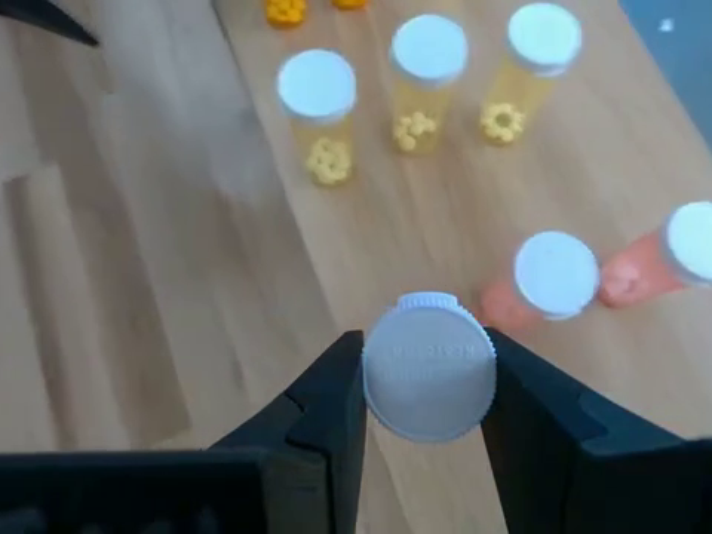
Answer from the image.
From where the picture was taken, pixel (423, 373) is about 88 millimeters away.
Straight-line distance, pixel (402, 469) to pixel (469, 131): 156 millimeters.
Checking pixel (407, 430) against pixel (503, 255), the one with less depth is pixel (407, 430).
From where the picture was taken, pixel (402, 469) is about 189 millimeters away.
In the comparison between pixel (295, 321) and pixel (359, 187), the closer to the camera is pixel (359, 187).
